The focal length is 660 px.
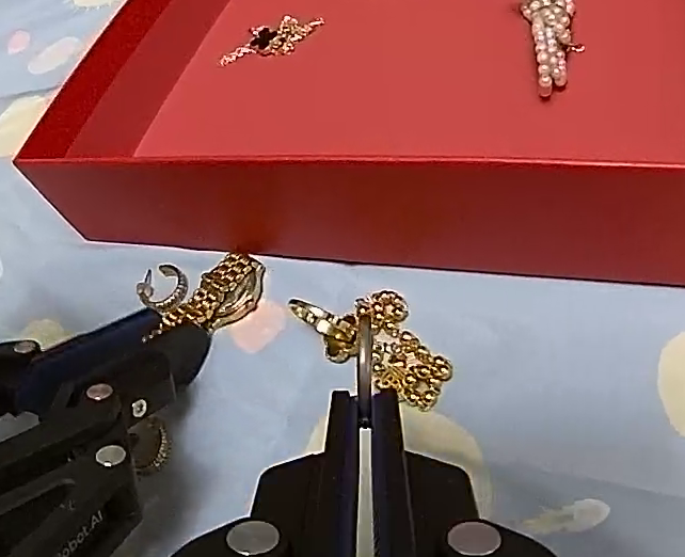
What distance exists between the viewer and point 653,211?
142 mm

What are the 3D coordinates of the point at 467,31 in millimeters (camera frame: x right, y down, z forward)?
(51, -100, 250)

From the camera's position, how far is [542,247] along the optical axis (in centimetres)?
16.9

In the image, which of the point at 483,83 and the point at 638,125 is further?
the point at 483,83

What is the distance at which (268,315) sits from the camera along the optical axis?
0.676 feet

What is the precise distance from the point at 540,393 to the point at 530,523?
0.115 feet

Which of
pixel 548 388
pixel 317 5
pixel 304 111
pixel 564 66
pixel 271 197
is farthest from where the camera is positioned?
pixel 317 5

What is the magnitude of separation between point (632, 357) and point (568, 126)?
0.09 metres

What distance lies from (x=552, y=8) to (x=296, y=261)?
5.26 inches

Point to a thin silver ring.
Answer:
(366, 357)

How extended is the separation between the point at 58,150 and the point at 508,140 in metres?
0.17

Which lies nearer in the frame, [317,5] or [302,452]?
[302,452]

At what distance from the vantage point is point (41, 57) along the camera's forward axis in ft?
1.17

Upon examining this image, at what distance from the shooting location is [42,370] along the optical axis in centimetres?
17.1

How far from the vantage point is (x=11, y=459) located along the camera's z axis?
0.424 feet

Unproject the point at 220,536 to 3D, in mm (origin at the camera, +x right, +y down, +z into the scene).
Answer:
(-16, 34, 81)

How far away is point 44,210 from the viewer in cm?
27.2

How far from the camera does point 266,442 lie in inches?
7.17
